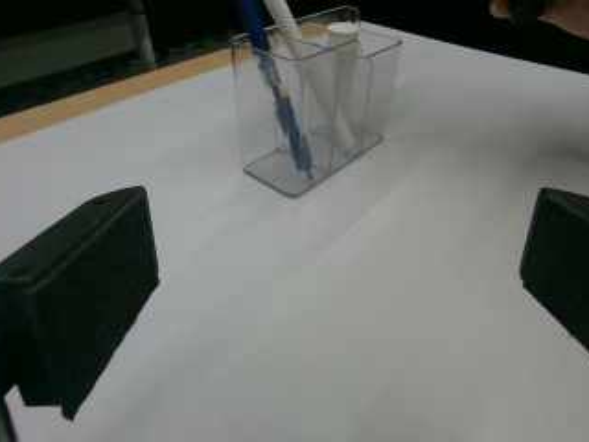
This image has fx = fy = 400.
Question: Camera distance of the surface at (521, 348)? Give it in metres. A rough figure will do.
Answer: That's 0.20 metres.

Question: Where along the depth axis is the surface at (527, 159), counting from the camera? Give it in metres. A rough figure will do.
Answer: It's 0.34 metres away.

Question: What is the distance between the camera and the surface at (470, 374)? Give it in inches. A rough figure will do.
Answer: The camera is 8 inches from the surface at (470, 374).

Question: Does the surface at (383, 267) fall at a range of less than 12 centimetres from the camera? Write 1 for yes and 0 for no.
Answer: 0

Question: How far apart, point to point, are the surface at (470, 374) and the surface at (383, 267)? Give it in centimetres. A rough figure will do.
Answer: It comes to 8 centimetres.

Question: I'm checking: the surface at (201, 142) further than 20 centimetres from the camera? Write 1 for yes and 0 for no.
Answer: 1

